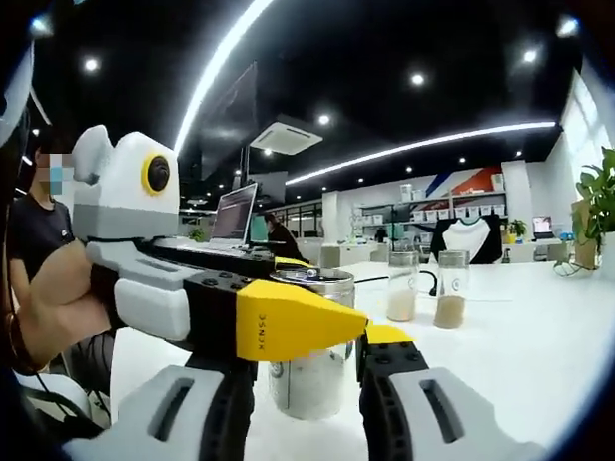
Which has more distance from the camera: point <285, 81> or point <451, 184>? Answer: point <451, 184>
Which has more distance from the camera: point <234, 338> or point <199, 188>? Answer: point <199, 188>
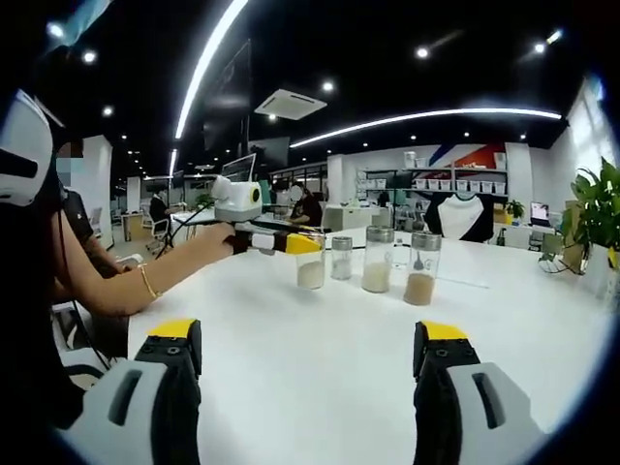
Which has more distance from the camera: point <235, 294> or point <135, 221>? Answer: point <135, 221>
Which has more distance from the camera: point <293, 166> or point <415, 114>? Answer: point <293, 166>
